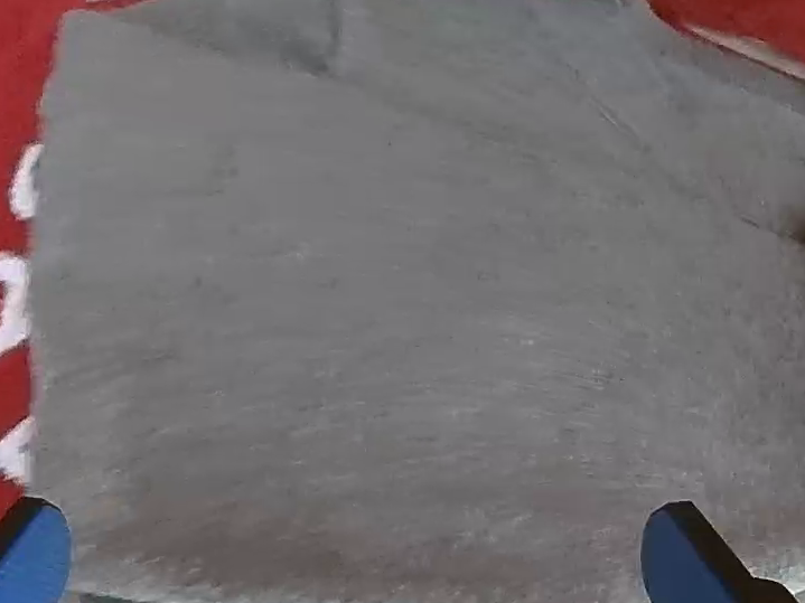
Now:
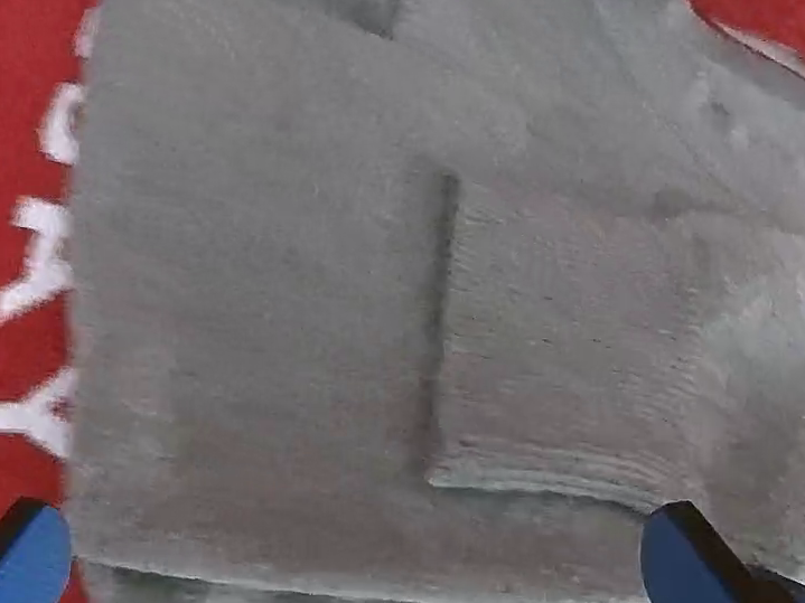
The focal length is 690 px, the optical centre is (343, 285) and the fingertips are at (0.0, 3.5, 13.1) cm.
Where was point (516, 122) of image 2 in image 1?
[463, 144]
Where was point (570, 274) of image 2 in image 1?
[529, 290]
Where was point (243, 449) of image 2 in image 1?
[195, 480]
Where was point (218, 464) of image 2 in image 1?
[172, 495]
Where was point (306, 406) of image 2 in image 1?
[254, 437]
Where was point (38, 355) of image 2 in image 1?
[11, 398]
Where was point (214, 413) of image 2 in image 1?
[167, 447]
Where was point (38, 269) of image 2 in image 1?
[9, 318]
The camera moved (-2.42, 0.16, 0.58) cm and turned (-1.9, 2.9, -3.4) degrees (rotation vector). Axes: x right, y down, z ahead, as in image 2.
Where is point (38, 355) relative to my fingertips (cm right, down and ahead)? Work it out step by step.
In image 1: (11, 398)
Lens distortion: too large to triangulate
Estimated depth ≈ 16.2 cm
Right of the camera ≈ -7.7 cm
Down from the camera ≈ 1.8 cm
From the fingertips = (right, down, depth) - fingertips = (-7.7, 1.8, 16.2) - (0.0, 3.5, 13.1) = (-7.7, -1.7, 3.1) cm
Between the fingers? no
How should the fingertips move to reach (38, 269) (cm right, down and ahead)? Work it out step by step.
In image 1: (9, 318)
Lens distortion: too large to triangulate
Estimated depth ≈ 16.8 cm
Right of the camera ≈ -8.0 cm
Down from the camera ≈ -0.4 cm
From the fingertips = (right, down, depth) - fingertips = (-8.0, -0.4, 16.8) - (0.0, 3.5, 13.1) = (-8.0, -3.9, 3.7) cm
Between the fingers? no
